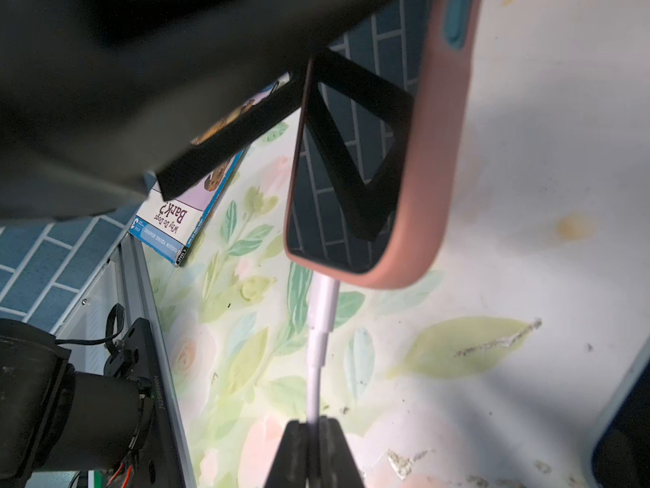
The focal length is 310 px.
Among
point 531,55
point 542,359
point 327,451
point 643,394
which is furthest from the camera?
point 531,55

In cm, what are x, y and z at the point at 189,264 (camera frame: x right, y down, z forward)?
(-14.2, 2.1, 31.7)

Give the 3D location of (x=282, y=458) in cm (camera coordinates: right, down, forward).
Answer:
(-1.1, 4.8, 7.4)

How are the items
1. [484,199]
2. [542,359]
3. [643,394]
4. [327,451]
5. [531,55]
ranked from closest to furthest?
[327,451] → [643,394] → [542,359] → [484,199] → [531,55]

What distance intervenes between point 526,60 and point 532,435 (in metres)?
0.186

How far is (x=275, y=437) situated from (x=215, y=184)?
25.0 cm

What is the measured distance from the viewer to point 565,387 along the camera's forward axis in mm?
122

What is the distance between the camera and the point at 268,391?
0.197 m

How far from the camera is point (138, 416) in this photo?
22.8cm

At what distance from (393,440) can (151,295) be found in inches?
11.67

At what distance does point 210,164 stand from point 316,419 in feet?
0.259

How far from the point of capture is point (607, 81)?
0.163m

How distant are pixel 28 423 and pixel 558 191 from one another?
11.76 inches

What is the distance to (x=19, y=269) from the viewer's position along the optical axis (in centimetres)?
41.0

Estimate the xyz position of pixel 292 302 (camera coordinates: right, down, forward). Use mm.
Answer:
(-23, 39, 216)

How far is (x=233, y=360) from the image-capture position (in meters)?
0.226

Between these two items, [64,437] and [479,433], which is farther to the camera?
[64,437]

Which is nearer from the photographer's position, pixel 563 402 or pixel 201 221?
pixel 563 402

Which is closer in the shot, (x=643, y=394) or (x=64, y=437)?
(x=643, y=394)

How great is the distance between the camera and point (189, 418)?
226 mm

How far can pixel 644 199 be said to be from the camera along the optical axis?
134mm

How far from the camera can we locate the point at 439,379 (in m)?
0.147

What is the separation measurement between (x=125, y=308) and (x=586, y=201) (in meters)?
0.422
